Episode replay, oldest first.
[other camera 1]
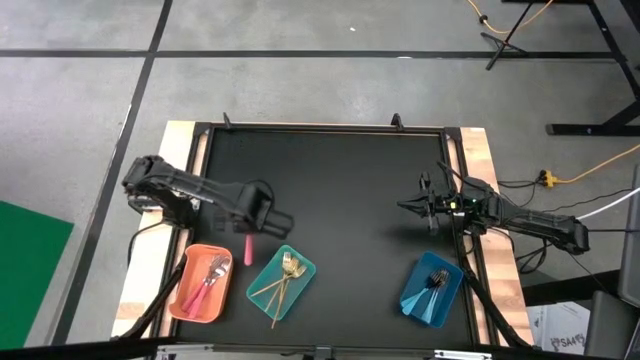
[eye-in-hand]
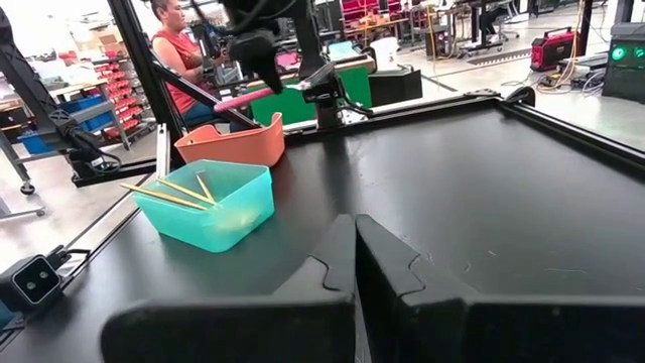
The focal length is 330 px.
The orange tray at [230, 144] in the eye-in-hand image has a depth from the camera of 2.0 ft.
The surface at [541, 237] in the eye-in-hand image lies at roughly 1.1 ft from the camera.
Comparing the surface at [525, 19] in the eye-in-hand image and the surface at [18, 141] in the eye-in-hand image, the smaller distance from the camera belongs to the surface at [18, 141] in the eye-in-hand image.
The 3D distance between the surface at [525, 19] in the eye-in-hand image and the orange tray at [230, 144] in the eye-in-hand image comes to 20.0 ft.
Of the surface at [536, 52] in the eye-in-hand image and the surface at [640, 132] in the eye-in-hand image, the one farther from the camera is the surface at [536, 52] in the eye-in-hand image.
